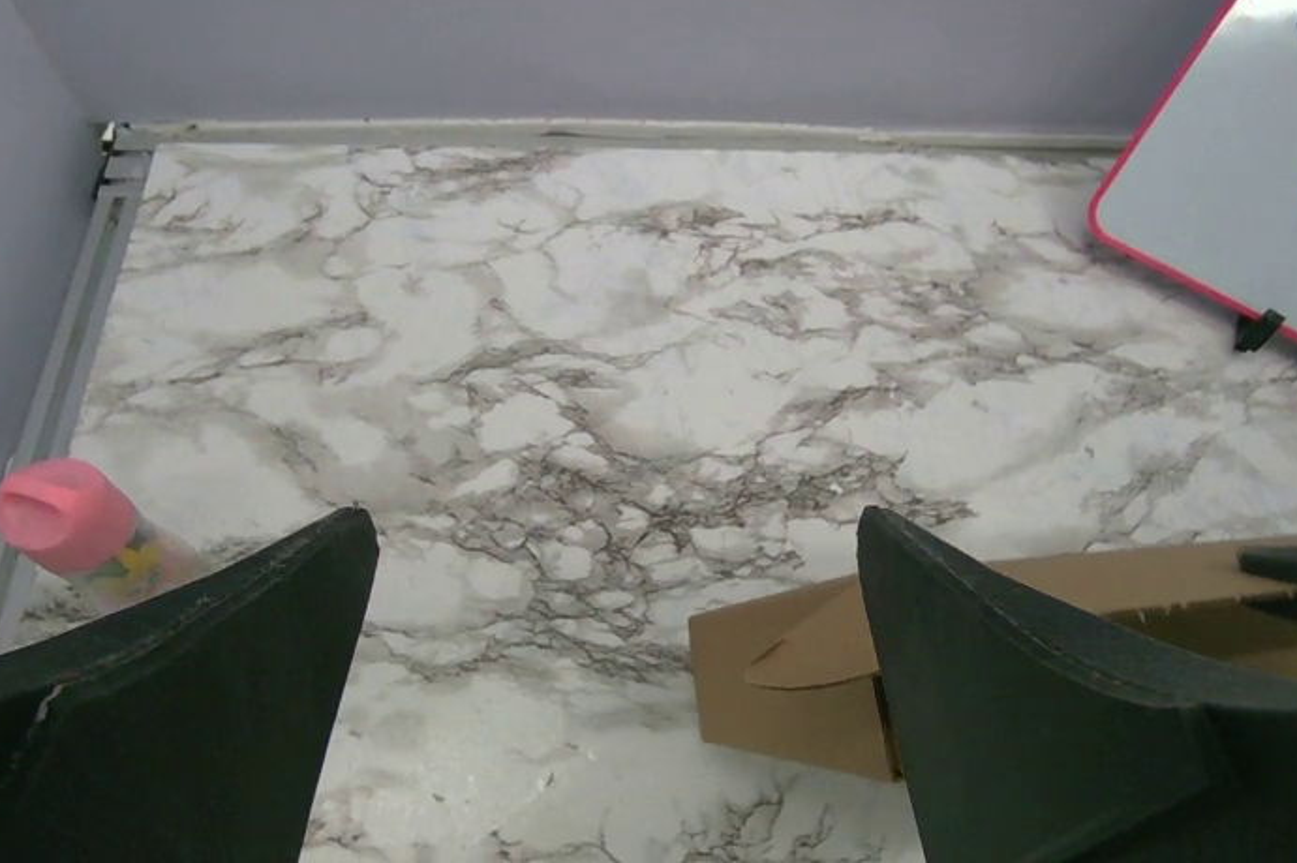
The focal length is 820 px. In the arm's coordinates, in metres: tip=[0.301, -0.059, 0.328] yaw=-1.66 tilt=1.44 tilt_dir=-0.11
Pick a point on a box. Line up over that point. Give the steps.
Box: at (770, 713)
Going straight down, the gripper lands at: (569, 790)
Gap right in the image ≈ 0.086 m
Gap up in the image ≈ 0.020 m
Image right, in the arm's axes = (cos(yaw), sin(yaw)) = (cos(-1.66), sin(-1.66)) = (-0.089, -0.996)
Image up, in the arm's axes = (-sin(yaw), cos(yaw)) = (0.996, -0.089)
Move = gap right × image right + gap up × image up = 0.086 × (-0.089, -0.996) + 0.020 × (0.996, -0.089) = (0.012, -0.087) m
Goal = tip + move = (0.301, -0.059) + (0.012, -0.087) = (0.313, -0.146) m
Distance to move = √(0.012² + (-0.087)²) = 0.088 m
Lined up before the move (within 0.02 m)? 0.088 ≥ 0.02, so no
